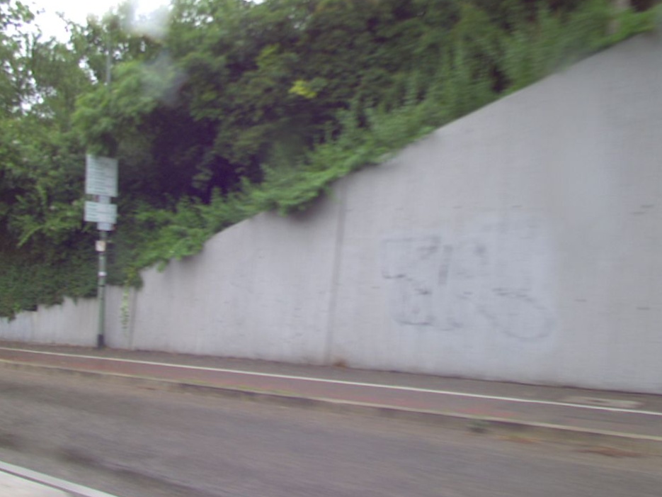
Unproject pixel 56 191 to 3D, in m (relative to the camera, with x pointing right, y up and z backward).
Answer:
(-6.20, 1.27, -15.37)

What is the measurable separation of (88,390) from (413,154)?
236 inches

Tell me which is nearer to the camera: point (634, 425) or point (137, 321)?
point (634, 425)

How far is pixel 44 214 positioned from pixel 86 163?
1.49 m

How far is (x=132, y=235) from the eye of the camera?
14922 millimetres

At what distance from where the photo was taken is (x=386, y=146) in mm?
12018

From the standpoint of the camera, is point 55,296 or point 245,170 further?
point 55,296

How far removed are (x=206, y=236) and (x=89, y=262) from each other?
3290 mm

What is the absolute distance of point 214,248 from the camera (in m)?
13.2

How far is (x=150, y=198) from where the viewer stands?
54.2 feet

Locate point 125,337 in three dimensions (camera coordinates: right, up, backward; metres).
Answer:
(-4.30, -1.82, -14.34)

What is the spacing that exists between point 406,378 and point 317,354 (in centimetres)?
164

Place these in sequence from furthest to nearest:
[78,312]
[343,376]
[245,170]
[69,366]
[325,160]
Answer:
[78,312]
[245,170]
[325,160]
[69,366]
[343,376]

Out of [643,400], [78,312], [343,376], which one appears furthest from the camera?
[78,312]

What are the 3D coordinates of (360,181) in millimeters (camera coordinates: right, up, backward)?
(440, 1041, -11574)

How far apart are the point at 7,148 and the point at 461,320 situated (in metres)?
11.1

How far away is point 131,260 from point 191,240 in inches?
66.2

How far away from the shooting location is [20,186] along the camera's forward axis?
51.1ft

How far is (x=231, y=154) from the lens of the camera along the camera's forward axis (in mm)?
13991

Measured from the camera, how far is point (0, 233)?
17157 millimetres

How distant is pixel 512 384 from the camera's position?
9.74 meters

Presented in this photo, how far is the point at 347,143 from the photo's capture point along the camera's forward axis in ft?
45.9

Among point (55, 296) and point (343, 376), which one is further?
point (55, 296)
